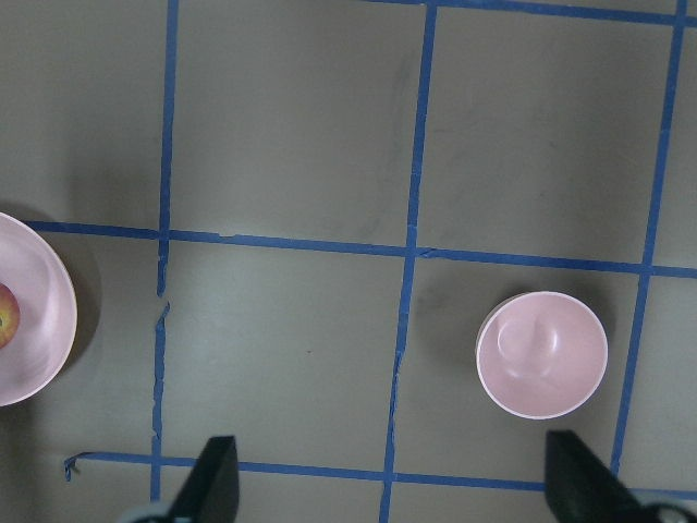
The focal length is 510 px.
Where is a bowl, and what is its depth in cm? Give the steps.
Pixel: (540, 342)
Edges: (476, 355), (607, 355)
Size in pixels = 607 - 476 = 131 px
True size ≈ 12.0 cm
Depth = focal length · true size / size in pixels = 510 · 12.0 / 131 = 46.7 cm
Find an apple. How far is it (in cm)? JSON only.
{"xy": [8, 302], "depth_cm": 47.3}
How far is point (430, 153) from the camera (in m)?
0.487
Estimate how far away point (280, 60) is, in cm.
47.6
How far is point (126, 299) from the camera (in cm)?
50.3
